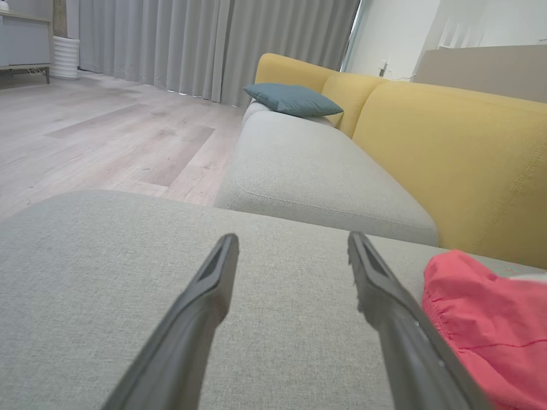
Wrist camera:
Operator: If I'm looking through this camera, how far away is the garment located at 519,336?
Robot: 21 cm
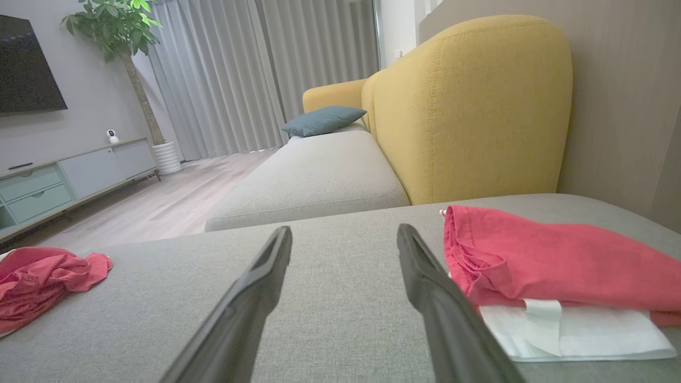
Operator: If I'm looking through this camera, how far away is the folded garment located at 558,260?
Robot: 23 cm
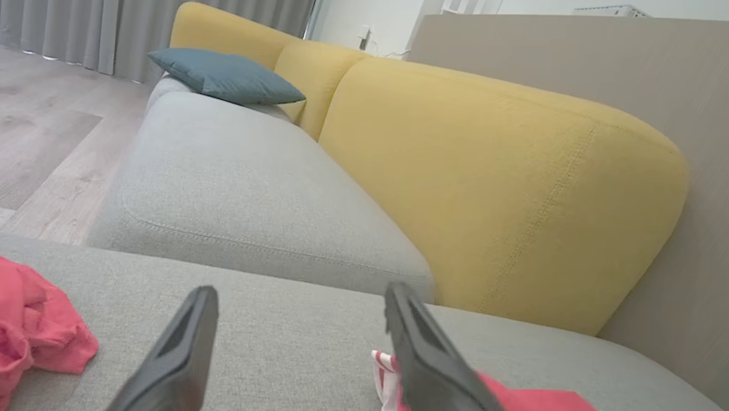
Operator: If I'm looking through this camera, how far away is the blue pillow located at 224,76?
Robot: 157 cm
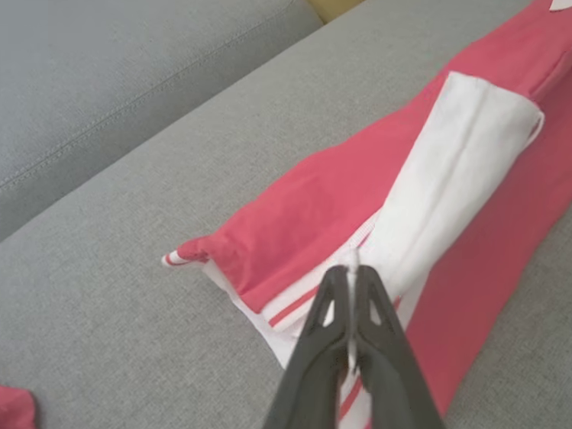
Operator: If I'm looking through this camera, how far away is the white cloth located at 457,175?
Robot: 13 cm
